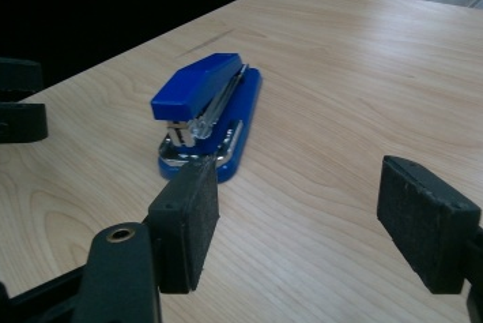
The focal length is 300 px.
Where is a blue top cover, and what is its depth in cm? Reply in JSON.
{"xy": [185, 96], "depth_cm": 17.3}
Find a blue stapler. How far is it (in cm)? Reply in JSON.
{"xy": [204, 101], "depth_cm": 19.0}
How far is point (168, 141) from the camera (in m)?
0.212
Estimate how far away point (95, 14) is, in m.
0.565
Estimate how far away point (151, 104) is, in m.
0.171
